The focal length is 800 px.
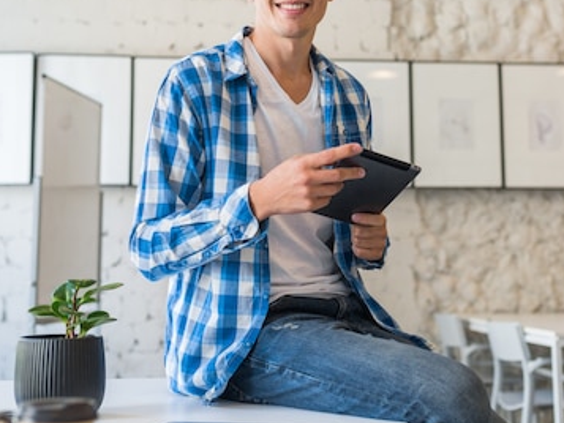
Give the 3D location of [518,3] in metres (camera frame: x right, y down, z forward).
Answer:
(1.21, -1.06, 4.05)

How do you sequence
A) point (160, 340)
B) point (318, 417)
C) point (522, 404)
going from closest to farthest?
point (318, 417)
point (522, 404)
point (160, 340)

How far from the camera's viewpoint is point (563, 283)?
13.1ft

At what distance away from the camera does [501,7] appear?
4040 millimetres

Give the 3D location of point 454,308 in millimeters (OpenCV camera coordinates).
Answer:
(837, 470, 3936)

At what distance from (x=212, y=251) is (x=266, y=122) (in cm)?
35

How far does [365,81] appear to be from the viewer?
387 centimetres

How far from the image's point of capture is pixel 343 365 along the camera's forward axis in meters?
1.15

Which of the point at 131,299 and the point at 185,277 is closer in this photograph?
the point at 185,277

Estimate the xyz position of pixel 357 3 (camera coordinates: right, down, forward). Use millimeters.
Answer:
(375, -1027, 3923)

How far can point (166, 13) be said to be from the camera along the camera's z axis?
12.7 ft

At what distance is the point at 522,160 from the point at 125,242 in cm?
197

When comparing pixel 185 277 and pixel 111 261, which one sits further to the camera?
pixel 111 261

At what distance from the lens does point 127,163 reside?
3.78 metres

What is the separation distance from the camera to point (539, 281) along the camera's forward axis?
3.98 m

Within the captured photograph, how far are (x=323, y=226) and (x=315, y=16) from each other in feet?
1.31

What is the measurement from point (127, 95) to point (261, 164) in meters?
2.45

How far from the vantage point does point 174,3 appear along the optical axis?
3877 mm

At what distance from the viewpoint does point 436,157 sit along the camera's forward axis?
3924mm

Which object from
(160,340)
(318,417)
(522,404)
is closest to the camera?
(318,417)

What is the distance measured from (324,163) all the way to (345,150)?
3cm

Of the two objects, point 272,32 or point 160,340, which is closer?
point 272,32

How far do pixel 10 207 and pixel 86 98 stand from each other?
744 millimetres
